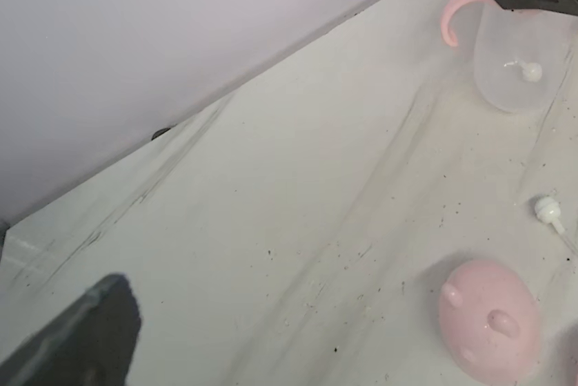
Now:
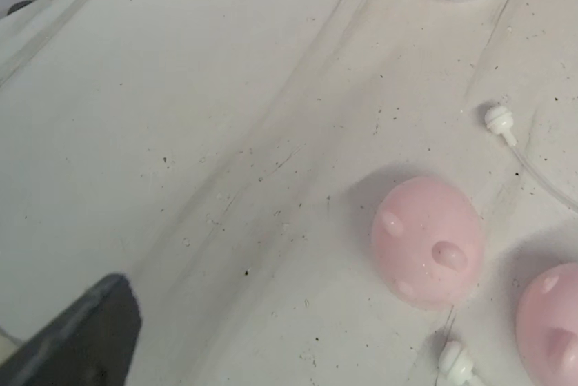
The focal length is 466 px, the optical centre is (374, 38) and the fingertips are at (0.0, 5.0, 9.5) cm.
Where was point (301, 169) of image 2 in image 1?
[379, 258]
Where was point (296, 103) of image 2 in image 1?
[374, 201]
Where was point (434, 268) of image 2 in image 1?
[491, 335]
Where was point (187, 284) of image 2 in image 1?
[287, 360]
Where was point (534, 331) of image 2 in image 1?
out of view
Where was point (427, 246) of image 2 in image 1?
[483, 314]
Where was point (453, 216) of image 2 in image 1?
[506, 289]
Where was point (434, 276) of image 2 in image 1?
[491, 342]
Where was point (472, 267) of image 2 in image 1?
[528, 340]
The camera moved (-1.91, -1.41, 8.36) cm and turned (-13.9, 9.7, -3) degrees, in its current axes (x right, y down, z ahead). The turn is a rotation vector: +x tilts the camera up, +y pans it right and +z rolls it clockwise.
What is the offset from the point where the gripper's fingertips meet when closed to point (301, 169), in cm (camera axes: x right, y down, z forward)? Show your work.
Match in image 1: (379, 258)
Lens distortion: small, but non-square pixels can throw off triangulation
Estimated depth ≈ 33.0 cm
Right of the camera ≈ -5.2 cm
Down from the camera ≈ 8.7 cm
Offset = (right, down, depth) - fingertips = (-5.2, 8.7, 33.0) - (0.0, 5.0, 9.5) = (-5.2, 3.7, 23.5) cm
Between the fingers? no
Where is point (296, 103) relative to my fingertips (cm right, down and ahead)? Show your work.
Match in image 1: (374, 201)
Lens distortion: small, but non-square pixels can throw off triangulation
Estimated depth ≈ 35.5 cm
Right of the camera ≈ -6.0 cm
Down from the camera ≈ 4.6 cm
Offset = (right, down, depth) - fingertips = (-6.0, 4.6, 35.5) - (0.0, 5.0, 9.5) = (-6.0, -0.4, 26.0) cm
Between the fingers? no
